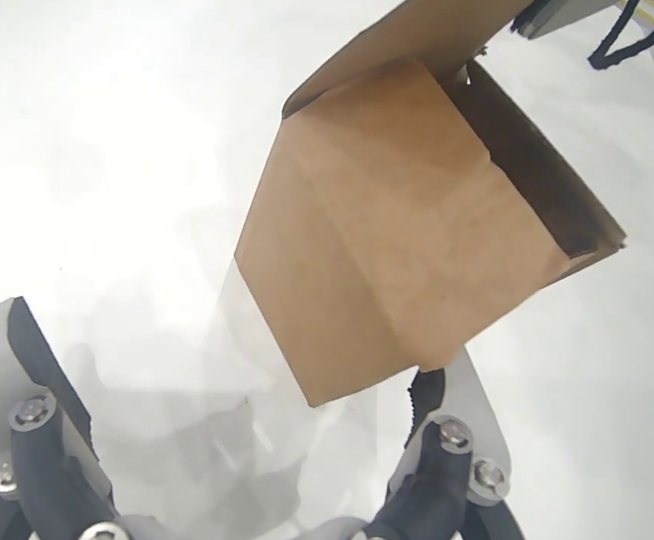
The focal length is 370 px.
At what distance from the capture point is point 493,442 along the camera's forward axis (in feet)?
0.29

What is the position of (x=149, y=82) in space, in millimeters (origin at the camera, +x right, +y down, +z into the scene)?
(-99, -107, 198)

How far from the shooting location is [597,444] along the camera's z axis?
0.20 metres

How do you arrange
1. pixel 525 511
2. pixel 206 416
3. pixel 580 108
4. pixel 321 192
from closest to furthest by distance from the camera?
pixel 321 192
pixel 206 416
pixel 525 511
pixel 580 108

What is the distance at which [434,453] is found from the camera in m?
0.08

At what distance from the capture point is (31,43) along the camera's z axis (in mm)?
181

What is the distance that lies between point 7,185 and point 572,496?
11.91 inches

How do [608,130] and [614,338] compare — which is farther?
[608,130]

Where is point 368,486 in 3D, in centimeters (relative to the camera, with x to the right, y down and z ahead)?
(1.8, 8.8, 14.6)

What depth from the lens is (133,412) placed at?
0.12 m

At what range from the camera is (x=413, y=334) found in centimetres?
9.5

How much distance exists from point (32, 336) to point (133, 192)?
103 mm

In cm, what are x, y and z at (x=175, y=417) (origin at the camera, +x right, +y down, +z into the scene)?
(-5.7, 5.7, 12.8)

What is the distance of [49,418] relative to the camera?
59 millimetres

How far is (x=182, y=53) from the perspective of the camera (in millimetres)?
217

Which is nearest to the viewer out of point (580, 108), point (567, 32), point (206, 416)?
point (206, 416)

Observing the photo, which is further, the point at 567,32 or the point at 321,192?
the point at 567,32

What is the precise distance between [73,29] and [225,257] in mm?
173

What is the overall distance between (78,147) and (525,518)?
0.27m

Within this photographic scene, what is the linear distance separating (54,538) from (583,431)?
237 millimetres

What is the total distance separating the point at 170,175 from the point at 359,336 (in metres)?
0.13

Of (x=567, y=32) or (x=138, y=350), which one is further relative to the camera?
(x=567, y=32)

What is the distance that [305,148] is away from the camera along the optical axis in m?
0.10
